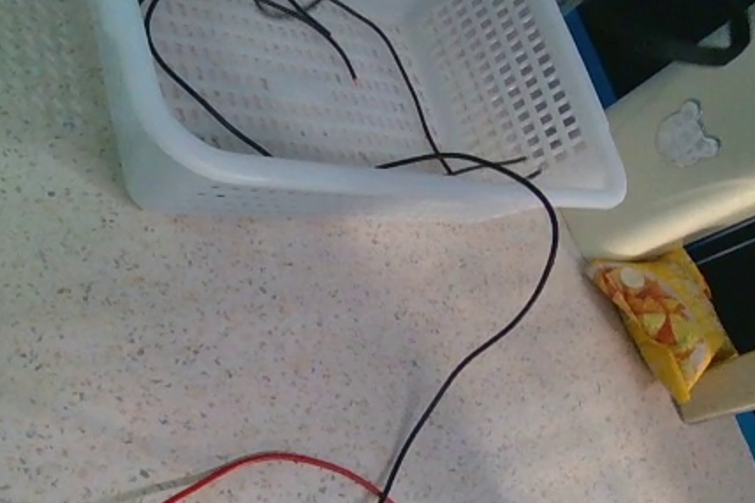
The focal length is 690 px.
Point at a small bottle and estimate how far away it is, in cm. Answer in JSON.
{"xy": [750, 386], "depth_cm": 53.2}
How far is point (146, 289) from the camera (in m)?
0.345
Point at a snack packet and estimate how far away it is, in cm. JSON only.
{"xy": [662, 319], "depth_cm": 55.3}
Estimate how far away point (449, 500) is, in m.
0.403
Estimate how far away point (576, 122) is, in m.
0.470
